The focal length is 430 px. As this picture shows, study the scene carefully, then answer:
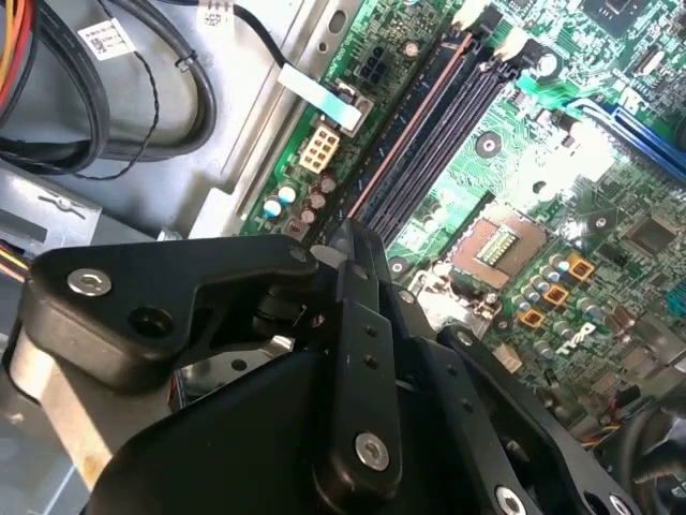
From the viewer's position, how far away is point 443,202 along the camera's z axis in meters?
0.21

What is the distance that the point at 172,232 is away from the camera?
0.21 meters

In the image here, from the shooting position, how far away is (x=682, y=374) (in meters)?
0.21

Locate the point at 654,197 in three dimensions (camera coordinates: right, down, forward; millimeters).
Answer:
(156, -30, 210)

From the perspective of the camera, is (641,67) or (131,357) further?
(641,67)

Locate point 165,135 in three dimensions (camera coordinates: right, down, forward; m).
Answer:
(-0.085, -0.059, 0.204)

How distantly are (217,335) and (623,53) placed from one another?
0.20 m

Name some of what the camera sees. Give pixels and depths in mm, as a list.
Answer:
- ram (413,122): 157 mm

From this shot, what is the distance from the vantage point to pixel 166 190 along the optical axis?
217 millimetres

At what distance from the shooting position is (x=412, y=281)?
22.5 centimetres

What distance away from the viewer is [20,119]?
0.20 metres

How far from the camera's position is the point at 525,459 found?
91mm

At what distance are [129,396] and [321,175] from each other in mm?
143

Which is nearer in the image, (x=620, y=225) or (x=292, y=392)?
(x=292, y=392)

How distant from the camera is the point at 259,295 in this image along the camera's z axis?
101mm

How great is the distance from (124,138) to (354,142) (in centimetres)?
11.1

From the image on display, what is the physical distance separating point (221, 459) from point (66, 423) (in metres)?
0.03

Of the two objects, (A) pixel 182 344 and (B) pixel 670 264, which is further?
(B) pixel 670 264
